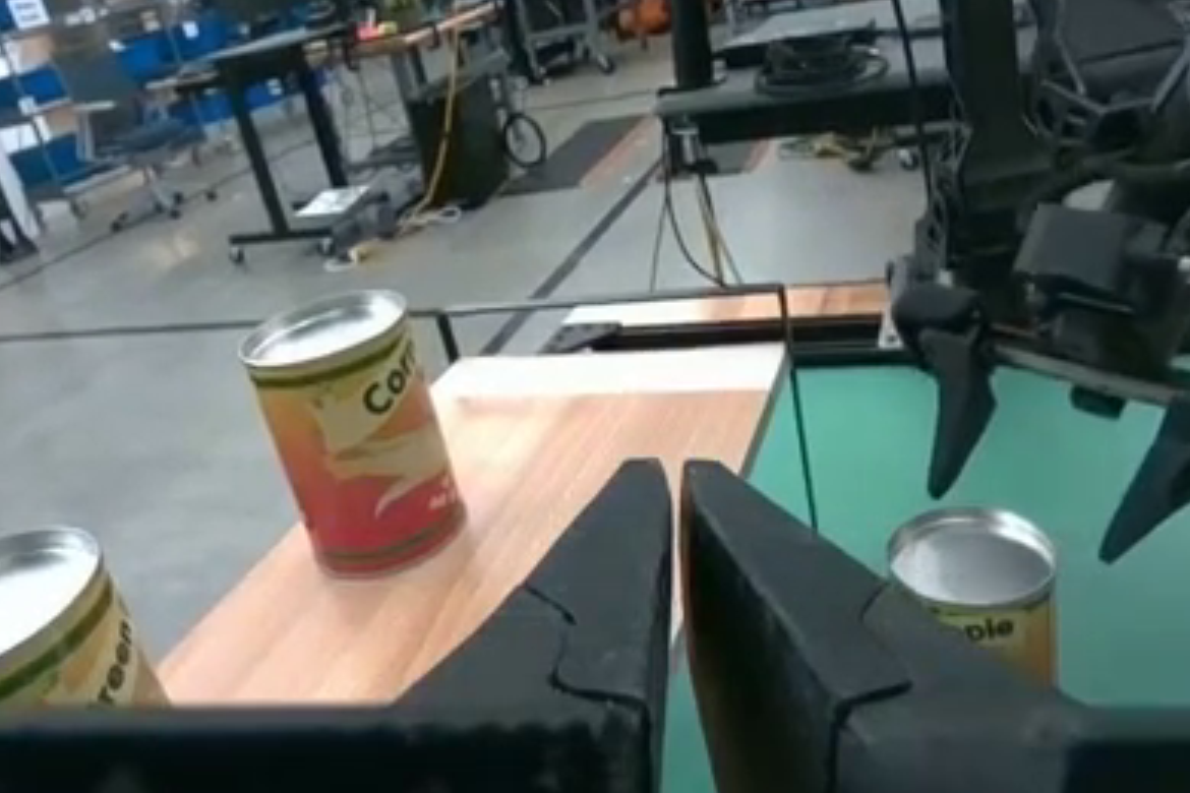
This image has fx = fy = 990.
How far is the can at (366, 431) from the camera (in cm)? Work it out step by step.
Real size: about 6.1 cm
Edge pixels: (282, 460), (432, 410)
Size in the image = sqrt((432 - 282)^2 + (460 - 410)^2) = 158 px
Distance from the camera = focal length * real size / size in the image = 990 * 6.1 / 158 = 38.2 cm
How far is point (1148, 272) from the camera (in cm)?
41.0
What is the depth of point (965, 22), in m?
0.649
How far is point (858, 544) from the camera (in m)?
0.581
